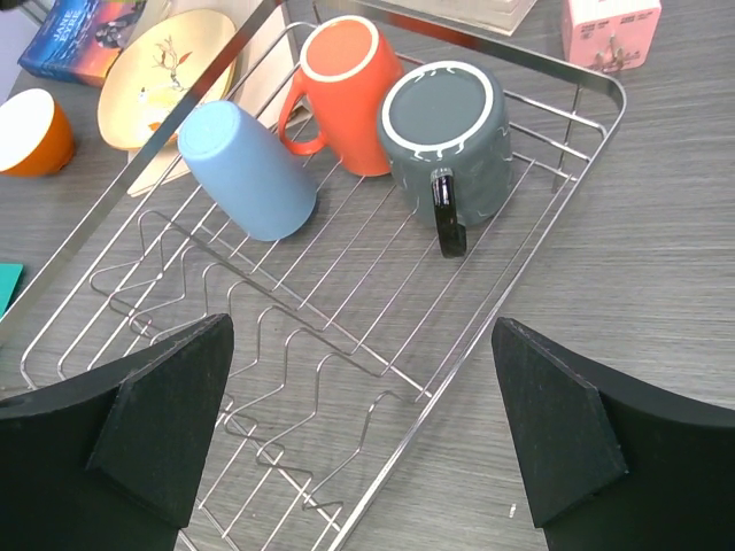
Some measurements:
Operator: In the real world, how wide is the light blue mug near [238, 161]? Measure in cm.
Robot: 6.6 cm
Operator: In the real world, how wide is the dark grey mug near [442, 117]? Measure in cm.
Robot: 7.8 cm
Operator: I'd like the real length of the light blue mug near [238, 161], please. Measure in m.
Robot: 0.118 m
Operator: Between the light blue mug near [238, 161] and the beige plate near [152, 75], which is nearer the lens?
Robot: the light blue mug
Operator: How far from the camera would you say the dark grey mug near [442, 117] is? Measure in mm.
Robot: 279 mm
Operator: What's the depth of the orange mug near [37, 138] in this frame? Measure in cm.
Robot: 54.3 cm
